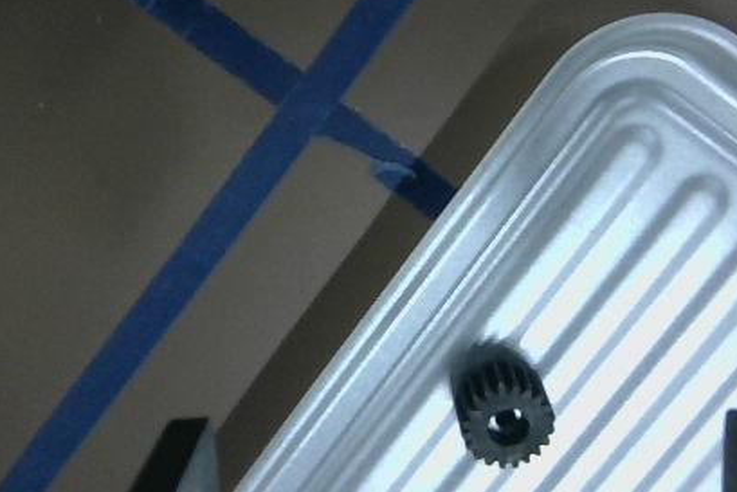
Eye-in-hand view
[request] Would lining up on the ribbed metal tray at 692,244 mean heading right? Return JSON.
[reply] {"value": true}
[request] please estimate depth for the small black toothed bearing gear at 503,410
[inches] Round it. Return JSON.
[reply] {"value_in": 7}
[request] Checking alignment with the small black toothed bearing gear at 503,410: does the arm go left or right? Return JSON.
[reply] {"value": "right"}
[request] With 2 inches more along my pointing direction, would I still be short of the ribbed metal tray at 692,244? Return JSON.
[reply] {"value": false}
